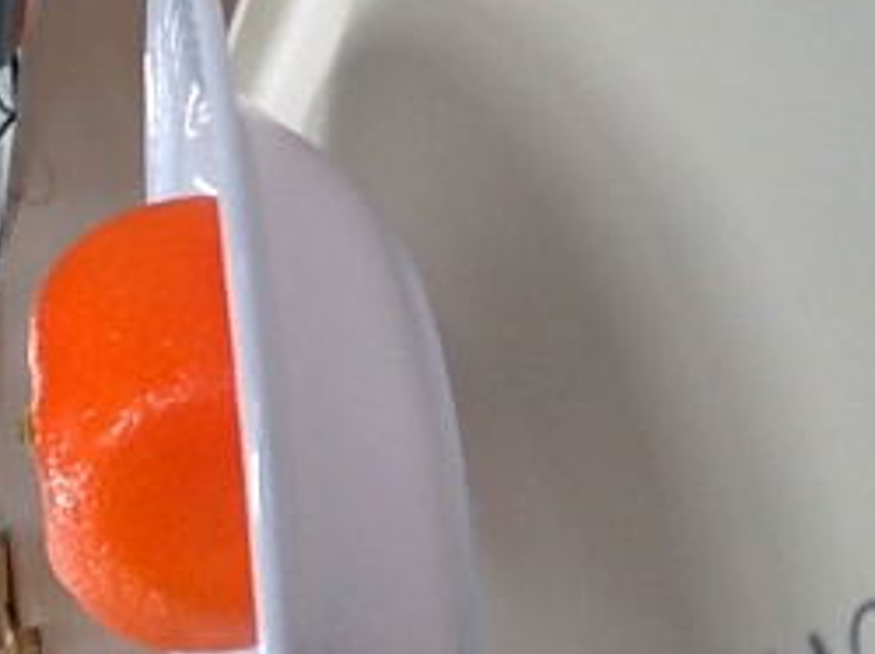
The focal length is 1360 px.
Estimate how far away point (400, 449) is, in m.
0.178
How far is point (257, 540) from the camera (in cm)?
15.0
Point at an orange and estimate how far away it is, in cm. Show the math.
Pixel: (141, 459)
Edges: (115, 219), (155, 644)
Span in pixels = √((155 − 115)² + (644 − 219)²) = 427 px
Physical span ≈ 7.1 cm
Distance = focal length × physical span / span in pixels = 1360 × 7.1 / 427 = 22.6 cm
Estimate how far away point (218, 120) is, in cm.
18.0
